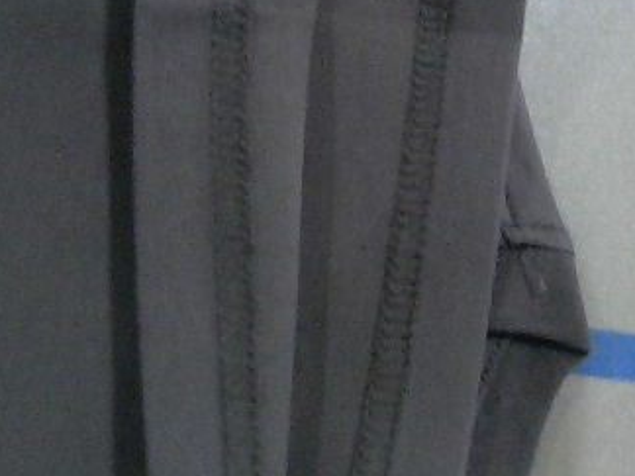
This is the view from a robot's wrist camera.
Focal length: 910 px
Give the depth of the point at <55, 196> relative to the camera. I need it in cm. About 17.2 cm
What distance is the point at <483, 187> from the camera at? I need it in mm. About 178 mm
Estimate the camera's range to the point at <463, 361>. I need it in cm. About 17.7 cm
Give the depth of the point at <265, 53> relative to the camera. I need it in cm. About 17.2 cm
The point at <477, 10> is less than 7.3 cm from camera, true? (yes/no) No
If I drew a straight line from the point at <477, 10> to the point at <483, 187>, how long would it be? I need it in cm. About 3.6 cm
